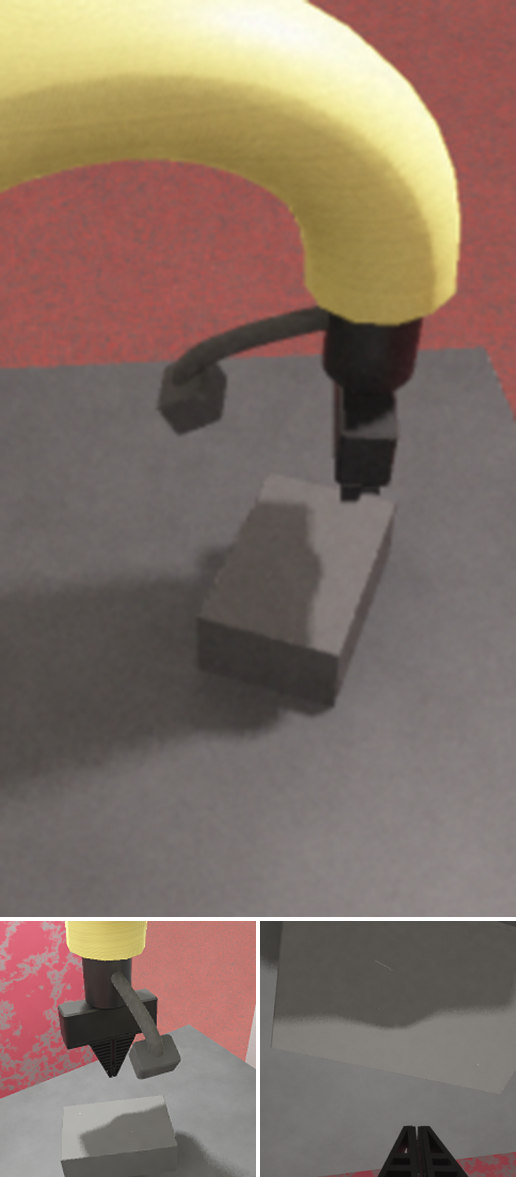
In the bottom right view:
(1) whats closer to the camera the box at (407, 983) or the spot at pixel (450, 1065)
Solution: The box at (407, 983)
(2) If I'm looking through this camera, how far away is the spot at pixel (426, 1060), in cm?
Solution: 16.9cm
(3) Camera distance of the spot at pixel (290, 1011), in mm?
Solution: 148mm
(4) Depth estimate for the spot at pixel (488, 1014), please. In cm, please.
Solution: 15.6cm
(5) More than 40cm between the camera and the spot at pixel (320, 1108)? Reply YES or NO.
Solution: NO
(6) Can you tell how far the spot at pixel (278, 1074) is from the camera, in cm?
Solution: 23.1cm
